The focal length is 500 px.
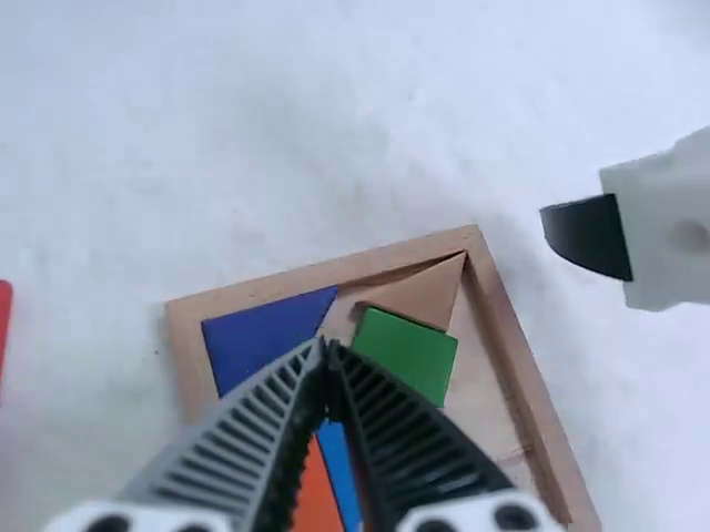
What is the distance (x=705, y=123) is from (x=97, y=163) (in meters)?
0.285

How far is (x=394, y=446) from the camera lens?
91mm

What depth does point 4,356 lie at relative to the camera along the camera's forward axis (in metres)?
0.163

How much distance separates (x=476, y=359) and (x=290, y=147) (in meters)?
0.114

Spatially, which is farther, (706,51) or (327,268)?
(706,51)

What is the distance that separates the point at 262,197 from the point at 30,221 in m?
0.082

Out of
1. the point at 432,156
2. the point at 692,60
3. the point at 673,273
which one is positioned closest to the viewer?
the point at 673,273

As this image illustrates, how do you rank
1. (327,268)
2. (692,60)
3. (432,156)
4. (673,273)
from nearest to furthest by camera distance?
(673,273) → (327,268) → (432,156) → (692,60)

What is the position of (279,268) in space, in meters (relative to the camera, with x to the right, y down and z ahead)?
(-0.029, -0.001, 0.190)

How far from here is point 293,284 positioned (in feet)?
0.590

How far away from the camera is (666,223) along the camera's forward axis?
13.3 cm

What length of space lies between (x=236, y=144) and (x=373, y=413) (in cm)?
14.4

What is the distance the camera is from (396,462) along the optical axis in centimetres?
8.7

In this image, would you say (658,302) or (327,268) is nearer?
(658,302)

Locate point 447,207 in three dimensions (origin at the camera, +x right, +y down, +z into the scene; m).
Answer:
(0.039, -0.027, 0.212)

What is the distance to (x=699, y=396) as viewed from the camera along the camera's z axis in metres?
0.199

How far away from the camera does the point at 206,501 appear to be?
0.078 metres

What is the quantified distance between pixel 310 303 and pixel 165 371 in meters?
0.053

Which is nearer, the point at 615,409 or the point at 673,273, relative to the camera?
the point at 673,273

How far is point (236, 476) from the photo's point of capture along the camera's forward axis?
0.084 meters

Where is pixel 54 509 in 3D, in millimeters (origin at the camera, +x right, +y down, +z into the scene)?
(-90, 71, 150)

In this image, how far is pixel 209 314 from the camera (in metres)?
0.171

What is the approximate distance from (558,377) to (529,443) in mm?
28
